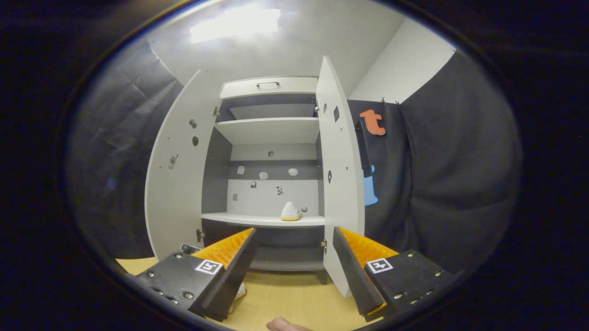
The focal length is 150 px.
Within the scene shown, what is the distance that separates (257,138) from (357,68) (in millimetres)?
1931

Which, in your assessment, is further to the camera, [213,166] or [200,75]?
[213,166]

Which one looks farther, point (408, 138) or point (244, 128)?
point (408, 138)

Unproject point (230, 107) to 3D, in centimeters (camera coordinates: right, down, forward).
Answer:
(-36.5, -39.0, 70.5)

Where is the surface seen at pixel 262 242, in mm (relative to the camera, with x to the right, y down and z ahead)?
(-165, 419, 644)

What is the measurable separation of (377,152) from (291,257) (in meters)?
0.95

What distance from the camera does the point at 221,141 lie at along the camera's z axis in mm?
672

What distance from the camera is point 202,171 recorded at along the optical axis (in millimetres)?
494

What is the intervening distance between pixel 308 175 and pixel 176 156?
2.078ft

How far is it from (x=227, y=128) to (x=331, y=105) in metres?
0.50

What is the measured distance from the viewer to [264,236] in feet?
2.15

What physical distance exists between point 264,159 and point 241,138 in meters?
0.19

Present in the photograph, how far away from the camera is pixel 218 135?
632mm

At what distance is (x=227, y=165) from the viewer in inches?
30.06

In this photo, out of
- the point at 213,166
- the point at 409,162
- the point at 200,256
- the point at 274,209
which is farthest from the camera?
the point at 409,162

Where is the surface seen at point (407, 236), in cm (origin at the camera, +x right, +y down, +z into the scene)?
(89.5, 60.8, 80.5)

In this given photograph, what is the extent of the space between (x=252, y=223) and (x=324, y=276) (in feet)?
1.14

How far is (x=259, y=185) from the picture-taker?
30.93 inches

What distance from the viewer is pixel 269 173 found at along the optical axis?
31.64 inches

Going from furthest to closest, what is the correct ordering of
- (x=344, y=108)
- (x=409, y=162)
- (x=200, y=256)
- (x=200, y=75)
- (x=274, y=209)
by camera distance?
(x=409, y=162), (x=274, y=209), (x=200, y=75), (x=344, y=108), (x=200, y=256)

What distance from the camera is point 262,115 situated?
2.675 feet

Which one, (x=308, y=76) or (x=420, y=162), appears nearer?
(x=308, y=76)

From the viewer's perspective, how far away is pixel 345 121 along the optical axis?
0.27m
